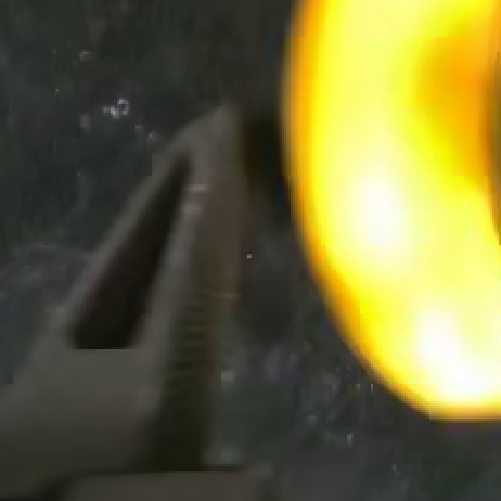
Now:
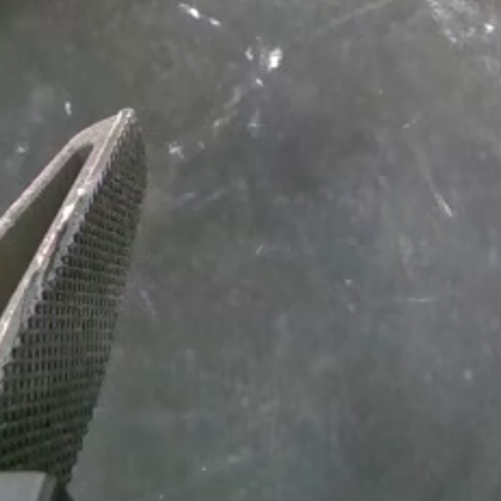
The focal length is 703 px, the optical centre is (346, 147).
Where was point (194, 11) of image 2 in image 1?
out of view
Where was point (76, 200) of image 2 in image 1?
on the gripper
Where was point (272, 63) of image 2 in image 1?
out of view
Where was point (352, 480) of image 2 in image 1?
out of view
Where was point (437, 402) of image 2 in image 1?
out of view
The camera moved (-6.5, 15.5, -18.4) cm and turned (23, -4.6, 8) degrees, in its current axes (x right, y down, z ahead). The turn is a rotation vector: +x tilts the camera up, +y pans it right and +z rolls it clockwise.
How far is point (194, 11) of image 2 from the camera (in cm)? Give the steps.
Same point in image 1: out of view, so can't triangulate
Depth by eye: about 27.0 cm
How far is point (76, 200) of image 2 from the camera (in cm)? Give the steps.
Same point in image 1: it moves with the camera, so can't triangulate
Depth by eye: about 9.7 cm
